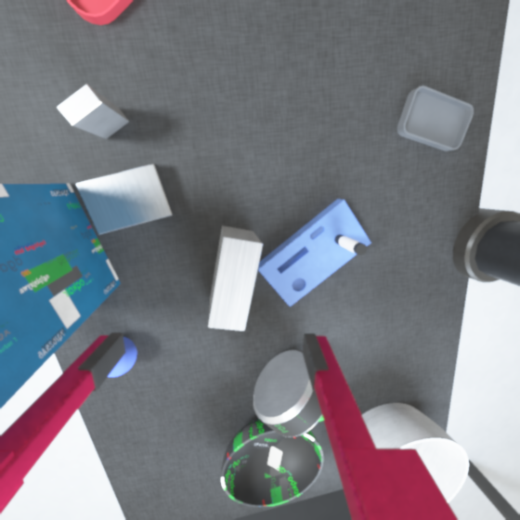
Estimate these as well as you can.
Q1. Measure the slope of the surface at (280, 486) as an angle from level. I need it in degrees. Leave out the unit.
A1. 70

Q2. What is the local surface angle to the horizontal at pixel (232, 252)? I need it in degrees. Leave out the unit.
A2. 0

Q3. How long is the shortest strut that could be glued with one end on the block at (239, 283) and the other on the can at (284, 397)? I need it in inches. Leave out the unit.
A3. 3.4

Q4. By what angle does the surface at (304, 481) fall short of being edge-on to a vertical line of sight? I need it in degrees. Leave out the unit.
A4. 8

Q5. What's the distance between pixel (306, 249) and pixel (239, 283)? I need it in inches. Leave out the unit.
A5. 3.7

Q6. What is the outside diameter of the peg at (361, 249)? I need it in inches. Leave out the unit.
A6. 0.4

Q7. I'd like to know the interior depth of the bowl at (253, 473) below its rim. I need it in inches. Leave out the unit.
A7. 1.8

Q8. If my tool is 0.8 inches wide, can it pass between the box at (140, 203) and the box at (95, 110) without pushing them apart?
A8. Yes

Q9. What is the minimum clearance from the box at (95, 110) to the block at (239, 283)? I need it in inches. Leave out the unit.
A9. 4.8

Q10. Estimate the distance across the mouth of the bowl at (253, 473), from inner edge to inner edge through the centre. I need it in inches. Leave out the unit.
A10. 4.8

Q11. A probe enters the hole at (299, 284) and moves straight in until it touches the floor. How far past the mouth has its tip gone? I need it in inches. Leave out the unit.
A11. 0.2

